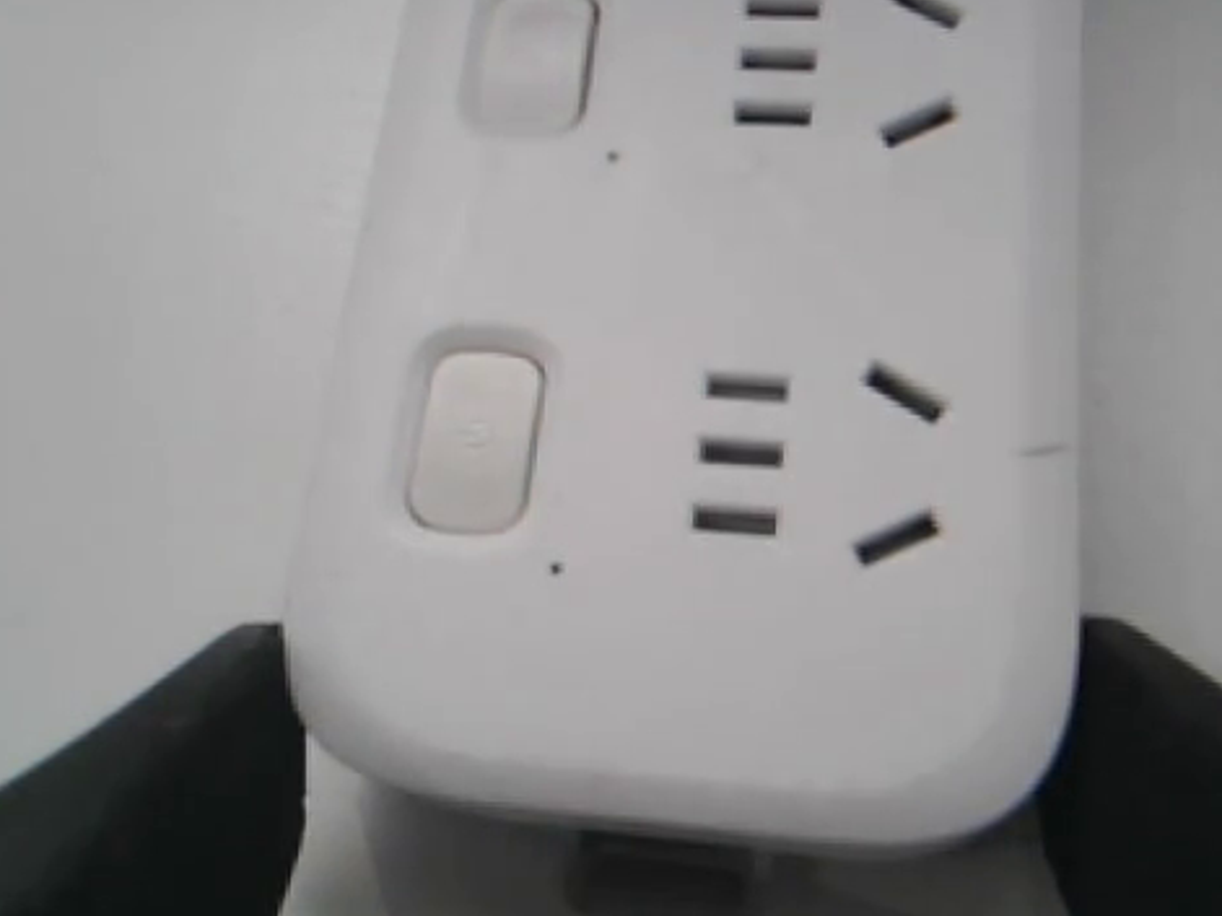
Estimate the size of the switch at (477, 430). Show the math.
True span ≈ 1.7 cm
Edge pixels: (460, 533), (490, 354)
Apparent span = sqrt((490 - 460)^2 + (533 - 354)^2) = 181 px
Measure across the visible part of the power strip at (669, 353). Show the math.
True span ≈ 6.9 cm
Edge pixels: (342, 352), (1074, 356)
Apparent span = sqrt((1074 - 342)^2 + (356 - 352)^2) = 732 px
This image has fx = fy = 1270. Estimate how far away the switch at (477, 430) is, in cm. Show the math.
Distance from the camera = focal length * true span / apparent span = 1270 * 1.7 / 181 = 11.9 cm
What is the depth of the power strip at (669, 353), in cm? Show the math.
Distance from the camera = focal length * true span / apparent span = 1270 * 6.9 / 732 = 12.0 cm
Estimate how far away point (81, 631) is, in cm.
14.7
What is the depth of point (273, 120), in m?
0.169
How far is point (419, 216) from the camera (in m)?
0.127
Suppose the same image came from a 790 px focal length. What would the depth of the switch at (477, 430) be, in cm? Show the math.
Distance from the camera = focal length * true span / apparent span = 790 * 1.7 / 181 = 7.4 cm
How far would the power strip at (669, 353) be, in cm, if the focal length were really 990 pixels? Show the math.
Distance from the camera = focal length * true span / apparent span = 990 * 6.9 / 732 = 9.3 cm
